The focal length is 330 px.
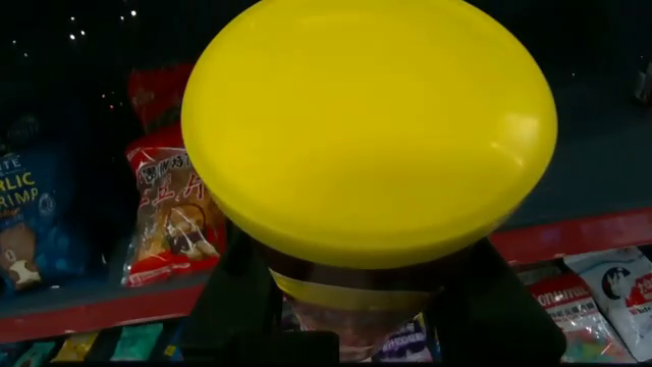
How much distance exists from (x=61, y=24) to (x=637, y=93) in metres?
0.88

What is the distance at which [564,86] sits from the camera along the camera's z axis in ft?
1.73

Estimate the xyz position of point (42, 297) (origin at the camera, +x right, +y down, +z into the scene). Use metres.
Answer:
(-0.454, 0.176, 0.519)

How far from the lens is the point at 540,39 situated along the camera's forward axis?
1.689 feet

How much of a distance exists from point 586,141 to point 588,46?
0.20m

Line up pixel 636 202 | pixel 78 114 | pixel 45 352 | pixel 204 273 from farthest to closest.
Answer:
pixel 45 352 → pixel 78 114 → pixel 204 273 → pixel 636 202

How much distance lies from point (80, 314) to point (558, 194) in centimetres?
64.7

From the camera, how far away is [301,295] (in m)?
0.07

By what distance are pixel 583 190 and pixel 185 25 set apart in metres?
0.59

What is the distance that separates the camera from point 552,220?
1.072 feet

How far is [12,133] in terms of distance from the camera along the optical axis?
0.57 meters

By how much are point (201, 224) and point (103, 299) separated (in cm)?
18.7

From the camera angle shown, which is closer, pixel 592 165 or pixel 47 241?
pixel 592 165

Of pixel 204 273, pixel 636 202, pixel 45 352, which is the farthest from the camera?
pixel 45 352

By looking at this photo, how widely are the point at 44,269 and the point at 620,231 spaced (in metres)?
0.74

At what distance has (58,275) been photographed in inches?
19.97

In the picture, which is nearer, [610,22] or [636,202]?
[636,202]

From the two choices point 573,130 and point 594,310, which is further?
point 594,310

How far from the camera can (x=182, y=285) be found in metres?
0.43

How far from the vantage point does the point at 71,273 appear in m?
0.51

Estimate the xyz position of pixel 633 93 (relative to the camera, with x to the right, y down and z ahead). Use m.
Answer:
(0.436, -0.133, 0.470)

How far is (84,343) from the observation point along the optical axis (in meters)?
0.92

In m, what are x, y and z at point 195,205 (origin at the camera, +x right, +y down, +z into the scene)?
(-0.184, 0.026, 0.459)
